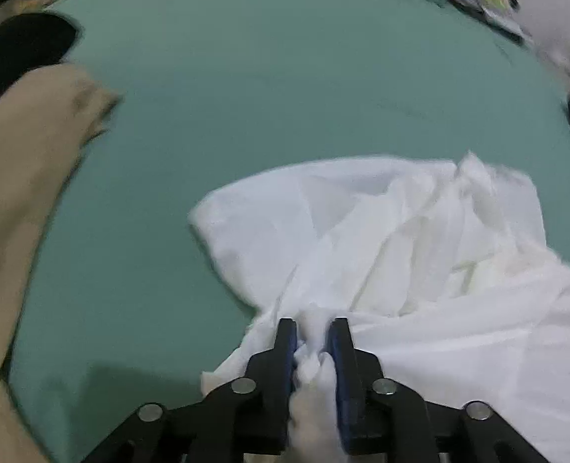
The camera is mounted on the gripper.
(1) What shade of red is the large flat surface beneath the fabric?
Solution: It is green, not red.
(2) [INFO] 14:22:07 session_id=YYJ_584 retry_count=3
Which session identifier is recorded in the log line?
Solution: The recorded session identifier is YYJ_584.
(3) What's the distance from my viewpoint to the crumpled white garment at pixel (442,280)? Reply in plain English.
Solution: 16.3 cm, roughly.
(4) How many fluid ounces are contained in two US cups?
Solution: 16 US fluid ounces
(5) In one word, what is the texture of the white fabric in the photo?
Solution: Wrinkled
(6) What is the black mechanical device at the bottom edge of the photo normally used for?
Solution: Grasping and holding objects
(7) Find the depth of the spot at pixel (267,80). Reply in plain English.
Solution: Roughly 25.7 cm from the viewpoint.
